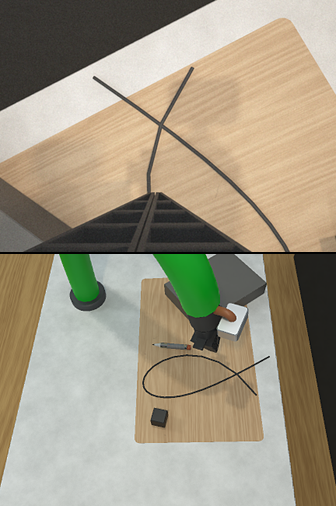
How far are point column 174, row 170 and point column 205, row 215 from each other? [centimetres] ~5.0 cm
Point column 252, row 213 — depth? [centimetres] Somewhere near 20.9 cm.
In three-dimensional space, how far apart are point column 315, row 74 and point column 252, row 213? [centimetres] Looks like 13.9 cm.
Is point column 174, row 170 or is point column 15, row 7 the farther one from the camera? Point column 15, row 7.
So how far away from us is point column 315, row 74 in this picture? [centimetres] Roughly 21.1 cm from the viewpoint.
i need the depth for point column 262, row 250
[centimetres] It's 20.6 cm away.
